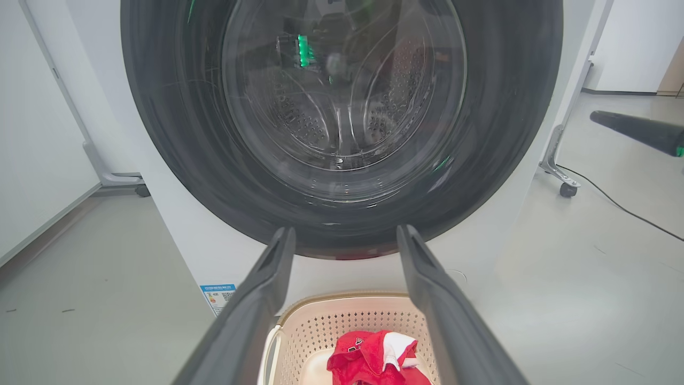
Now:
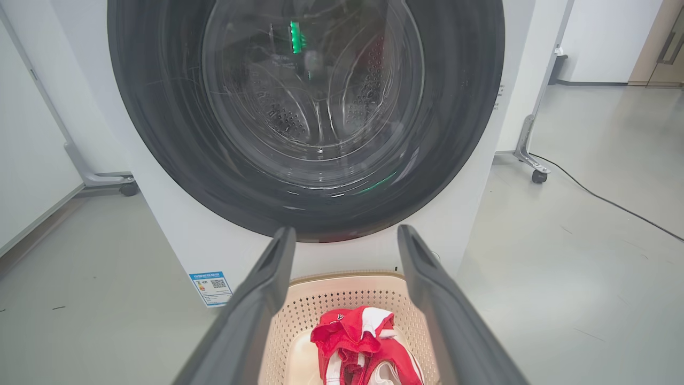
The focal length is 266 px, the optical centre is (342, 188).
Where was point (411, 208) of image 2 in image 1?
[444, 225]
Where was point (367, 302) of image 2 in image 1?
[387, 324]
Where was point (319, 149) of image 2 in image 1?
[339, 159]
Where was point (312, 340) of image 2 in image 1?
[328, 368]
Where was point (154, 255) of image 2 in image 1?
[165, 259]
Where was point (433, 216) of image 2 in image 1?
[465, 234]
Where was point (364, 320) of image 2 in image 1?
[385, 349]
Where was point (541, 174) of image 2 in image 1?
[570, 187]
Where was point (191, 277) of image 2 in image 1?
[202, 288]
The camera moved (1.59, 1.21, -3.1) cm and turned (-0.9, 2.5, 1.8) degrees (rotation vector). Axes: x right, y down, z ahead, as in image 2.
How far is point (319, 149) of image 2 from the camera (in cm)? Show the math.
In image 1: (339, 159)
Lens distortion: small
Corrected for the turn = (339, 159) rotated by (0.9, -2.5, -1.8) degrees = (326, 155)
Disparity in x = 326 - 319 = 7 px, too small to triangulate
Depth by eye ≈ 43.5 cm
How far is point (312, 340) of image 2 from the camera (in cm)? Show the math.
In image 1: (328, 368)
Lens distortion: small
Corrected for the turn = (328, 368) rotated by (0.9, -2.5, -1.8) degrees = (322, 363)
Disparity in y = 363 - 340 = 23 px
Pixels from centre = 363 - 188 = 175 px
Depth = (focal length * move down - pixels from centre * move ahead) / disparity = (266 * 1.21 - 175 * (-3.1)) / 23 = (321.86 - (-542.5)) / 23 = 864.36 / 23 = 37.6 cm
